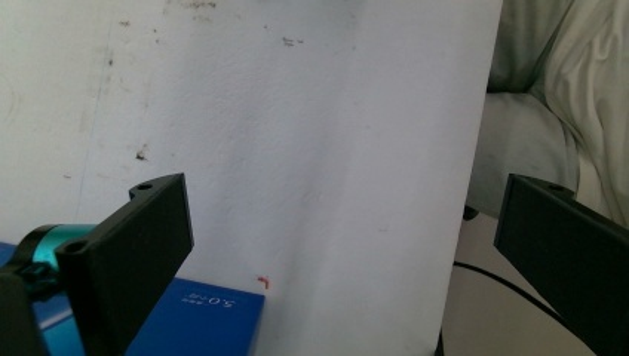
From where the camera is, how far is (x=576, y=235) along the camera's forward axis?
7.1 cm

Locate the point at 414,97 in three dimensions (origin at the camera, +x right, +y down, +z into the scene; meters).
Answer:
(0.078, -0.063, 0.250)

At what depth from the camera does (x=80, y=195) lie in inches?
9.61

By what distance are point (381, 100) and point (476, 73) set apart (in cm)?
7.8

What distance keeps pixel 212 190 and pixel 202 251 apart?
47 mm

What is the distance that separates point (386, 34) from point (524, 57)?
0.248 meters

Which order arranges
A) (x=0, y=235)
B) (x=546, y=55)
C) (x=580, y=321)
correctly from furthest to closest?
(x=546, y=55) > (x=0, y=235) > (x=580, y=321)

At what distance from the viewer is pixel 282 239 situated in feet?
0.813

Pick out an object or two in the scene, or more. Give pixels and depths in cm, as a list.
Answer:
- carton [206,318]: 19.8 cm

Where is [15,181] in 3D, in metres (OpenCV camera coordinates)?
(-0.227, 0.003, 0.243)

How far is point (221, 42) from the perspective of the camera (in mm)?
246

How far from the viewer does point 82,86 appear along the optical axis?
0.244 metres

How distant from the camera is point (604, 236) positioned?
0.065 metres

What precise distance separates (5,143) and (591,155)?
0.531 meters

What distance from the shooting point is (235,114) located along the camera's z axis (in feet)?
0.810

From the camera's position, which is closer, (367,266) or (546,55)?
(367,266)

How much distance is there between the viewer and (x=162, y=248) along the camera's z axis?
0.082 meters

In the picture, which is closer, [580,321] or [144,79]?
[580,321]
